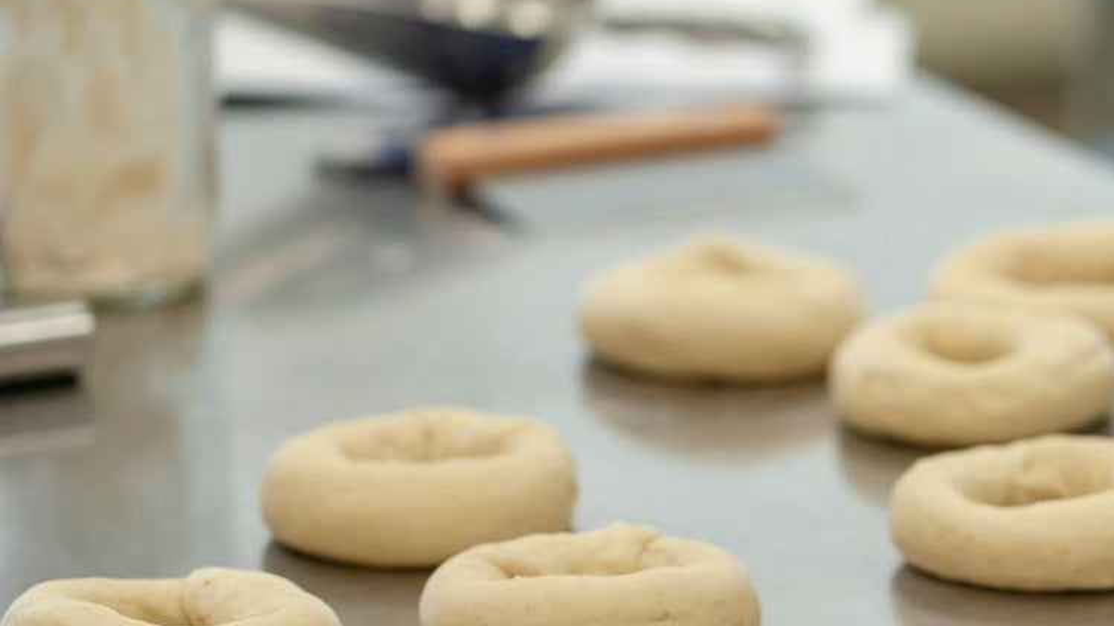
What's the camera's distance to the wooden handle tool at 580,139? About 1.522 metres.
